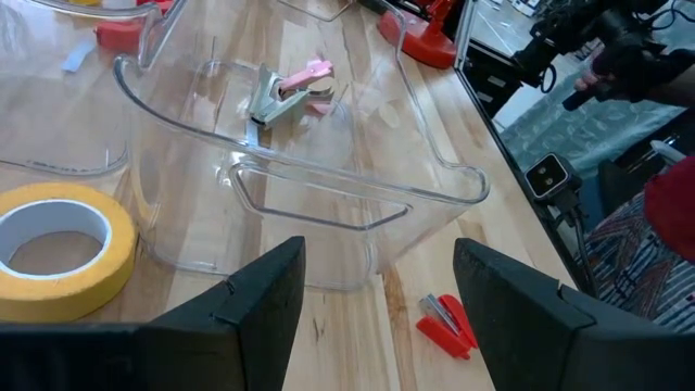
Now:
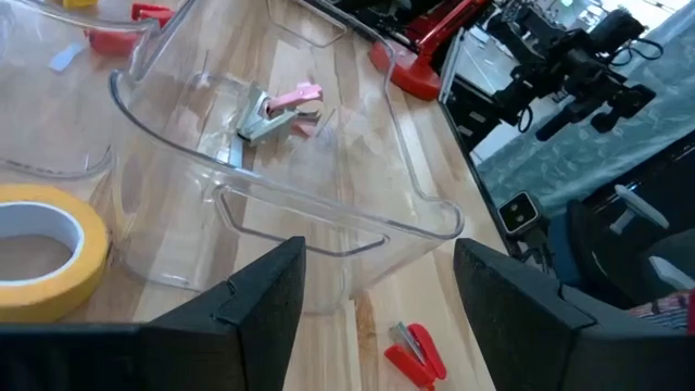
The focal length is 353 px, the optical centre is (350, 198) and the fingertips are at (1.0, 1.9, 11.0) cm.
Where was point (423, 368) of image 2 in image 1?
[456, 338]
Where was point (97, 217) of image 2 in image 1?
[122, 210]
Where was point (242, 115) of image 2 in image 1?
[255, 99]
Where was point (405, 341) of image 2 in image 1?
[437, 312]
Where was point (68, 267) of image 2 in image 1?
[100, 259]
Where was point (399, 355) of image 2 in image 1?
[431, 327]
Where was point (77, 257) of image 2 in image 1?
[107, 250]
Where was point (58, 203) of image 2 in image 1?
[84, 199]
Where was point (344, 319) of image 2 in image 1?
[373, 294]
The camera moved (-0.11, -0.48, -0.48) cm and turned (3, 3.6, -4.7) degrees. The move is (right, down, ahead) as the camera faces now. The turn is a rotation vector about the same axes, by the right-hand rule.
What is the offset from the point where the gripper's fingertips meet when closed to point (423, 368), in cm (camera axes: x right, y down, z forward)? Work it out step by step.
Same point in image 1: (456, 338)
Lens distortion: small
Corrected for the turn = (456, 338) rotated by (-3, -3.6, 4.7) degrees = (422, 365)
Parallax in y = 365 - 368 = -3 px, too small to triangulate
Depth ~ 24.1 cm
Right of the camera = (x - centre x) * depth / focal length = (423 - 350) * 24.1 / 353 = 5.0 cm
Down from the camera = (y - centre y) * depth / focal length = (368 - 198) * 24.1 / 353 = 11.6 cm
Offset = (right, down, depth) - fingertips = (5.0, 11.6, 24.1) - (1.0, 1.9, 11.0) = (4.0, 9.7, 13.1) cm
Would the fingertips close on that exact spot? no
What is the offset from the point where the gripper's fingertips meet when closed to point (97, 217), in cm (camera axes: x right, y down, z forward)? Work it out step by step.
Same point in image 1: (122, 210)
Lens distortion: small
Corrected for the turn = (122, 210) rotated by (-3, -3.6, 4.7) degrees = (88, 209)
Parallax in x = 88 - 97 = -9 px, too small to triangulate
Depth ~ 17.5 cm
Right of the camera ~ -12.7 cm
Down from the camera ~ 0.9 cm
Offset = (right, down, depth) - fingertips = (-12.7, 0.9, 17.5) - (1.0, 1.9, 11.0) = (-13.7, -1.0, 6.5) cm
Would the fingertips close on that exact spot? no
